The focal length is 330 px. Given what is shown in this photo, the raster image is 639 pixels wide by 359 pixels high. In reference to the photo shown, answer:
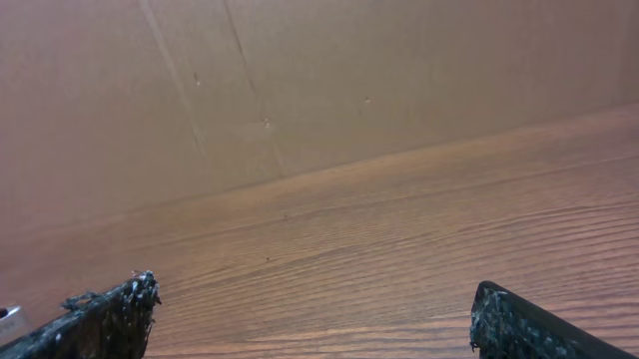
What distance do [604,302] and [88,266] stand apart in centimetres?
68.8

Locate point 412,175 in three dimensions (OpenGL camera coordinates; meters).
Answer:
(0.156, 0.005, -0.527)

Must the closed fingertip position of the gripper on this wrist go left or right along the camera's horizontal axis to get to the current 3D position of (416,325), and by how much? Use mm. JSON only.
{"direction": "right", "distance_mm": 88}

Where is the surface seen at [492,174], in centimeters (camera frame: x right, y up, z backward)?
(25.3, 0.6, -46.5)

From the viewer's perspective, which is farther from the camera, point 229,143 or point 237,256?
point 229,143

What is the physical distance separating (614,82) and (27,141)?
111.2 centimetres

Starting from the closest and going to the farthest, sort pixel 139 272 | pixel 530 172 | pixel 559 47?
pixel 530 172, pixel 139 272, pixel 559 47

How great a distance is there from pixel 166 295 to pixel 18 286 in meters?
0.350

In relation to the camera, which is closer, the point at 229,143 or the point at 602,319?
the point at 602,319

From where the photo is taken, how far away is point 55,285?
20.53 inches

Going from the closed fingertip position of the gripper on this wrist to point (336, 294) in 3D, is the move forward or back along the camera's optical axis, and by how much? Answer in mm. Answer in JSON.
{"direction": "forward", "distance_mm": 248}

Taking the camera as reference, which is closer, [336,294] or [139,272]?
[336,294]

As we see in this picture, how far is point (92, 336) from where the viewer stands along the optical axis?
0.223 ft

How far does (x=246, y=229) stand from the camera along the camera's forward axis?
20.31 inches

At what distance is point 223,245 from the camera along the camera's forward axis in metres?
0.491

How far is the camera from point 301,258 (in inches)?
16.27

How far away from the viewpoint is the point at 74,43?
0.584 metres

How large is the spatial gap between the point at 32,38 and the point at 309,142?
0.538 meters

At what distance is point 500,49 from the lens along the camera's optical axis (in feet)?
1.744

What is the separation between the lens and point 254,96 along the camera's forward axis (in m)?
0.599

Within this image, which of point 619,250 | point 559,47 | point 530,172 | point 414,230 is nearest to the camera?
point 619,250

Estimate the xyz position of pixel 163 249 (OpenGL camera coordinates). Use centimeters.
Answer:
(-25.2, -11.8, -53.0)

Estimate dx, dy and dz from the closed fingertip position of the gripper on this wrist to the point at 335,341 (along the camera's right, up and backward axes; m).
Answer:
(0.018, -0.114, -0.199)

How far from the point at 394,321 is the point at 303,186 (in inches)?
13.35

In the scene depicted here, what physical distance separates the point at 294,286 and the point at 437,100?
0.409m

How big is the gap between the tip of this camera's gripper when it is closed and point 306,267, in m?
0.309

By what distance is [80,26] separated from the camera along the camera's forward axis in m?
0.572
